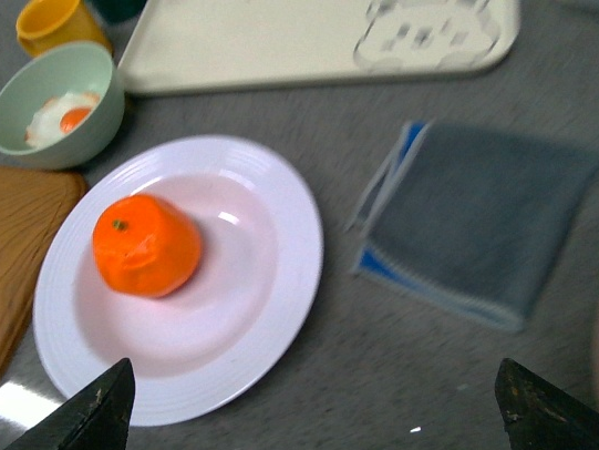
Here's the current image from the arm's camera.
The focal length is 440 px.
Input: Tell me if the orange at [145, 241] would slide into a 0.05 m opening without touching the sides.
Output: Nope
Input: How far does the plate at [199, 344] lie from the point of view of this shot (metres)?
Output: Approximately 0.310 m
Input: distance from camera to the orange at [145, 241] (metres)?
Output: Approximately 0.297 m
